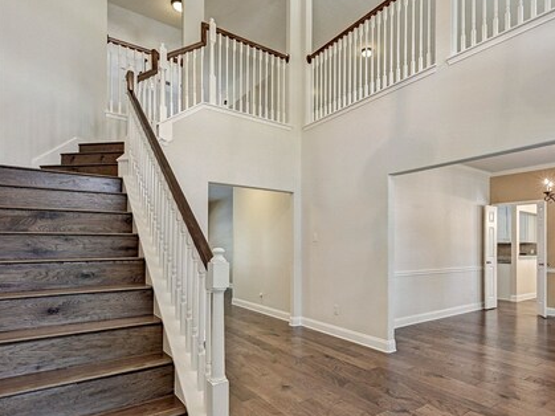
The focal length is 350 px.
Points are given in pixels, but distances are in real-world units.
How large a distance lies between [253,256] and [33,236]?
4291 millimetres

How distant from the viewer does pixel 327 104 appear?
15.9ft

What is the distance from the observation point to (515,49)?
273 centimetres

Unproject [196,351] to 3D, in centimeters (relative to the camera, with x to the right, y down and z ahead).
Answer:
(-42, 76, 182)

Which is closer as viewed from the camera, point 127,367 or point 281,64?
point 127,367

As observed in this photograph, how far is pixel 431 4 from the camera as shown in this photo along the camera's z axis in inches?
151

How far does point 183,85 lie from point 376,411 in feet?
13.6

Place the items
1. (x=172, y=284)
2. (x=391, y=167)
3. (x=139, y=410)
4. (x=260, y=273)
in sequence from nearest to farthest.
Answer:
(x=139, y=410) < (x=172, y=284) < (x=391, y=167) < (x=260, y=273)

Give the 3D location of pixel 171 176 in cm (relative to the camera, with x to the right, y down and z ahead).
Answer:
(-62, -18, 220)

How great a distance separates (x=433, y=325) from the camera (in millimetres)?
4931

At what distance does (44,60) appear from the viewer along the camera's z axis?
4595mm

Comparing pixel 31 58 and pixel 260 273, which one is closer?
pixel 31 58

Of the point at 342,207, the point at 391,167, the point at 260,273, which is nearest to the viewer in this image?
the point at 391,167

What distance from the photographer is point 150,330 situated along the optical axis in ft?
6.83

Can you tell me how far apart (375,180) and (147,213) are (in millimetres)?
2505

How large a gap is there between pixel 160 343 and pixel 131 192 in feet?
4.87

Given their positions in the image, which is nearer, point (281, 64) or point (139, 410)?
point (139, 410)

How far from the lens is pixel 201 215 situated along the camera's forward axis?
14.6ft

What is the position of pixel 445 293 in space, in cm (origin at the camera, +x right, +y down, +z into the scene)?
(286, 146, 553)

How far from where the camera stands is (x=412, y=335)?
14.4 feet

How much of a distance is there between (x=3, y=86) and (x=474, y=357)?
5.89m

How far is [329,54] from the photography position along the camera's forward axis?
4850 mm

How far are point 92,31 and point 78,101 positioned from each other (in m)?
0.99
